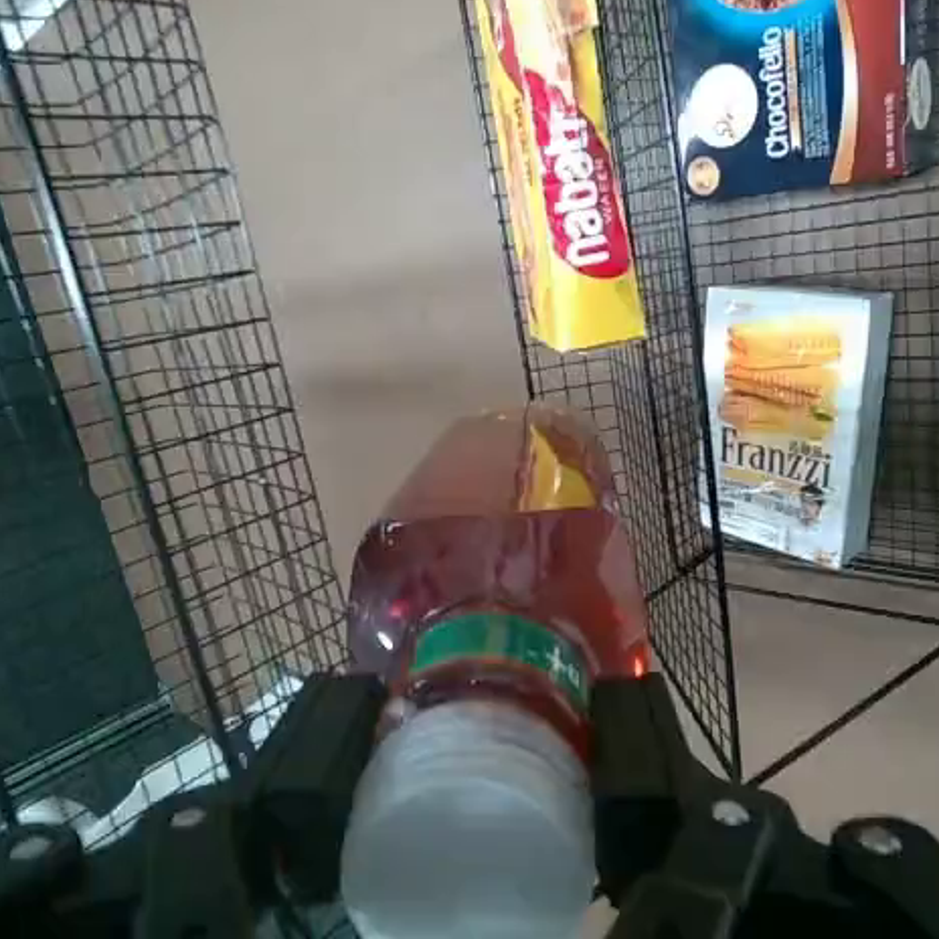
Q1. Give me the width of the Franzzi box at pixel (794,423), please.
A1. 9.7 centimetres

Q2. The Franzzi box at pixel (794,423) length?
A2. 15.9 centimetres

Q3. Give me the depth of the long yellow packet at pixel (561,150).
A3. 29.6 centimetres

Q4. Which one is closer to the lens, the Chocotello box at pixel (794,71) or the Franzzi box at pixel (794,423), in this image?
A4. the Chocotello box

